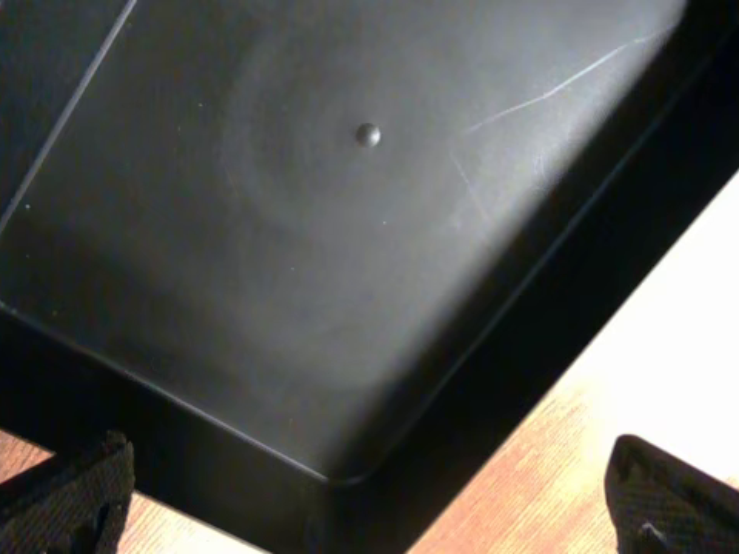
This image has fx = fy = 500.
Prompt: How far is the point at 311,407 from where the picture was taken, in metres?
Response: 0.203 metres.

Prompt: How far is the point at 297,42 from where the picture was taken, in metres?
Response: 0.163 metres.

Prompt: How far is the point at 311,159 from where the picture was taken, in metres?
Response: 0.175 metres.

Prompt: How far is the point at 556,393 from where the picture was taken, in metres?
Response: 0.217 metres.

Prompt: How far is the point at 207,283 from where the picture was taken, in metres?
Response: 0.183 metres.

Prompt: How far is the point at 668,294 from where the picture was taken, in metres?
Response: 0.209 metres.

